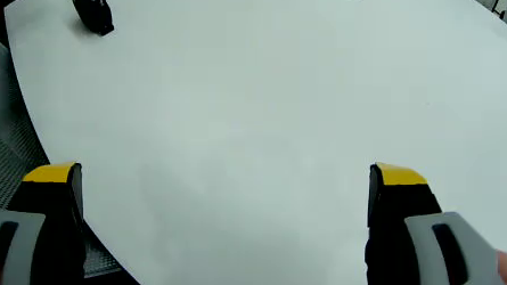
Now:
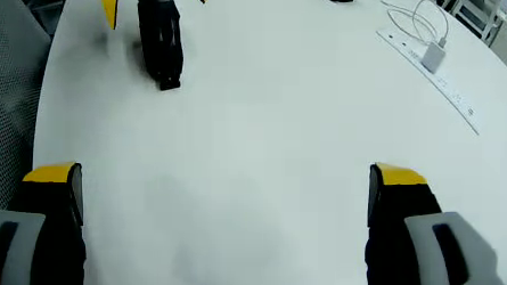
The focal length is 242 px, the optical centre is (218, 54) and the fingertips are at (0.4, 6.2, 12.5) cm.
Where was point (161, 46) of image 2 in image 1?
[94, 5]
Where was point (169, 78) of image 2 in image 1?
[105, 26]
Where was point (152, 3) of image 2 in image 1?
out of view
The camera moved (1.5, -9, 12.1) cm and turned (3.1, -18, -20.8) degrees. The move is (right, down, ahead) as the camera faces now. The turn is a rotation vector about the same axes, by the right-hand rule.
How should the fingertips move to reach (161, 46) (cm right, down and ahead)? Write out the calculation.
In image 1: (94, 5)
Lens distortion: too large to triangulate
Depth by eye ≈ 25.7 cm
Right of the camera ≈ -6.2 cm
Down from the camera ≈ -0.9 cm
Offset = (right, down, depth) − fingertips = (-6.2, -0.9, 25.7) − (0.4, 6.2, 12.5) = (-6.6, -7.1, 13.2) cm
Between the fingers? no
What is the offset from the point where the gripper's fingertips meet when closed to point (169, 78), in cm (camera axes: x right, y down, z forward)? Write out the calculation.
In image 1: (105, 26)
Lens distortion: too large to triangulate
Depth by eye ≈ 27.3 cm
Right of the camera = (x − centre x) × depth / focal length = (169 − 218) × 27.3 / 242 = -5.5 cm
Down from the camera = (y − centre y) × depth / focal length = (78 − 54) × 27.3 / 242 = 2.7 cm
Offset = (right, down, depth) − fingertips = (-5.5, 2.7, 27.3) − (0.4, 6.2, 12.5) = (-5.9, -3.5, 14.8) cm
Between the fingers? no
